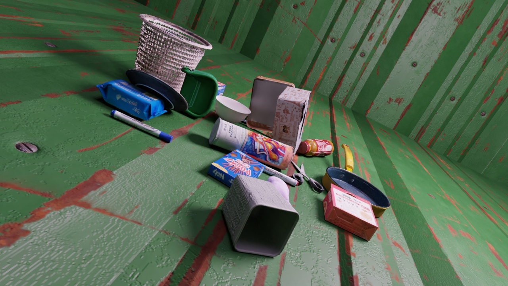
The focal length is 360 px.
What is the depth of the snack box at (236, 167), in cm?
82.8
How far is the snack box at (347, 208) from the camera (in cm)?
87.1
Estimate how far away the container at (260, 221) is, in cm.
62.3
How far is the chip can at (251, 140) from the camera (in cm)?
94.7
